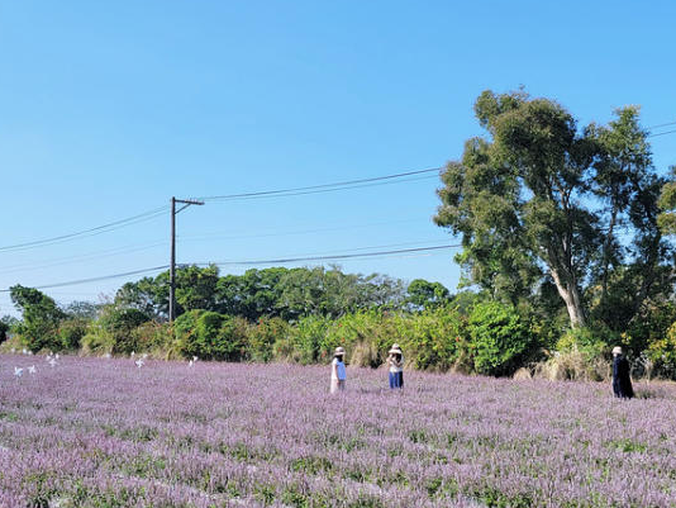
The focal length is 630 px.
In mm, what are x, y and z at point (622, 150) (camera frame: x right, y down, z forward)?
(9042, -3232, 21400)

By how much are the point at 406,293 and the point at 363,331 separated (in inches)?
1294

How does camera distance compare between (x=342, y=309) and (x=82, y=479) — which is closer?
(x=82, y=479)

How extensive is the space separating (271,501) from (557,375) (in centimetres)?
1470

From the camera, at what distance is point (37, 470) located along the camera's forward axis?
5032 mm

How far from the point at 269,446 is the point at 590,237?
53.8 ft

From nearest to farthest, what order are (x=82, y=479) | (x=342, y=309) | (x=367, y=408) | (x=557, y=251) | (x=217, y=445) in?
(x=82, y=479)
(x=217, y=445)
(x=367, y=408)
(x=557, y=251)
(x=342, y=309)

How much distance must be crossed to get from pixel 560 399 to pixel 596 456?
6450 mm

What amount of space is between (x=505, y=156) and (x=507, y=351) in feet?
19.8

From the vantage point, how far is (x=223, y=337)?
91.0 ft

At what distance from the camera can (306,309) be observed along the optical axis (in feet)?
187

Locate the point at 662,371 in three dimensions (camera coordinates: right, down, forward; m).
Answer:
(9.08, 3.39, 18.31)

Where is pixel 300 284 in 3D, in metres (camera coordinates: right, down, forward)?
(-3.71, 3.07, 60.24)

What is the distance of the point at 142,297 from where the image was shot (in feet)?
202

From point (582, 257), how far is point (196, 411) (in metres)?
15.7

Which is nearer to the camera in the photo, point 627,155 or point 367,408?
point 367,408

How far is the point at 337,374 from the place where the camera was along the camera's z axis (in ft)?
45.1

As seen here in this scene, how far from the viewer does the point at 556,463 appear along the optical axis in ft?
19.4

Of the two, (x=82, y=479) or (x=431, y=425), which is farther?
(x=431, y=425)

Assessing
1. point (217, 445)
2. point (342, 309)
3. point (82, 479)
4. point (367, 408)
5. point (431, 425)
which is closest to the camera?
point (82, 479)

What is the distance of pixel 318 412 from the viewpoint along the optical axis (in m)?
9.66

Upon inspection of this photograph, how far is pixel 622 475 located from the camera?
5.29 m

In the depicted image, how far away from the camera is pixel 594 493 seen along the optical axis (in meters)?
4.68
